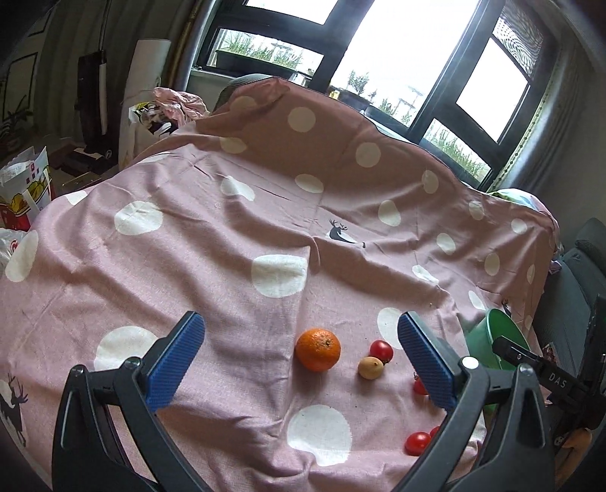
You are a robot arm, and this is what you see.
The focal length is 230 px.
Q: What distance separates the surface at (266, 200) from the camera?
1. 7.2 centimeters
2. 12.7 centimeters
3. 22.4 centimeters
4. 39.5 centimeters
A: 4
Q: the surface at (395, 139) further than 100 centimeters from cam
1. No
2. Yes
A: 1
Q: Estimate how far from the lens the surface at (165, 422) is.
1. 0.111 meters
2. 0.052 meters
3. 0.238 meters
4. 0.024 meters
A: 1
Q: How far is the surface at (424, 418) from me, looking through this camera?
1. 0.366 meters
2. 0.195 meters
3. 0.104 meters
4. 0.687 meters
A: 2
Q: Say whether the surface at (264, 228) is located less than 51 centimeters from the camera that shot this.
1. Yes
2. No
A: 1
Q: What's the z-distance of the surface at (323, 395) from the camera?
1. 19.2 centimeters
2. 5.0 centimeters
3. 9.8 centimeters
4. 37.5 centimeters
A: 1
